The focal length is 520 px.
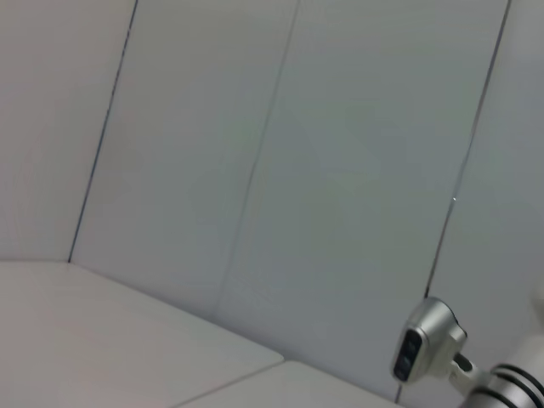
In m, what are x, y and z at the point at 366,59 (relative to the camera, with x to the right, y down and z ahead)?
(0.177, -0.261, 0.918)

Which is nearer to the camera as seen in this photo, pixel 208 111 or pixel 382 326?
pixel 382 326

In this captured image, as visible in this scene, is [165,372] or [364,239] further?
[364,239]

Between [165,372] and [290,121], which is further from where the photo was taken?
[290,121]

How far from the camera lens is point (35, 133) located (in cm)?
102.1

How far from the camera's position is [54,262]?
111.8 cm

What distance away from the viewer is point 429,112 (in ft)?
2.834

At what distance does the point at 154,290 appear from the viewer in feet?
3.508

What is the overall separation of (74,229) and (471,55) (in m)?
0.862

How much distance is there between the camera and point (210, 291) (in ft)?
3.327

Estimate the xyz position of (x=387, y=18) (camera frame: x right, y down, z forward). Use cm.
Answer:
(21.0, -32.9, 90.8)

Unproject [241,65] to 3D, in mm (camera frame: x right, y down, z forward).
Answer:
(-48, -280, 1024)

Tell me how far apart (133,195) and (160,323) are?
32.4cm

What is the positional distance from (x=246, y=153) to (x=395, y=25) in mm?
350

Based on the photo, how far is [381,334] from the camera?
87.0cm

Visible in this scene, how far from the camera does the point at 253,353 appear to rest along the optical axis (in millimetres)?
888

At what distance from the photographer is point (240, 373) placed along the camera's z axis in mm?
782

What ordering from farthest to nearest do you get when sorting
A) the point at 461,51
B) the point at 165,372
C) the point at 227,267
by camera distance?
the point at 227,267
the point at 461,51
the point at 165,372

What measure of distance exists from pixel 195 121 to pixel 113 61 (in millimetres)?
243

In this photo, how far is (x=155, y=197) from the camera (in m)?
1.086

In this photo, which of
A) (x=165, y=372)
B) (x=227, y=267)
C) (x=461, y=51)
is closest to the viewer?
(x=165, y=372)

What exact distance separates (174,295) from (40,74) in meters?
0.501

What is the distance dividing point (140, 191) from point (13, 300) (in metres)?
0.362
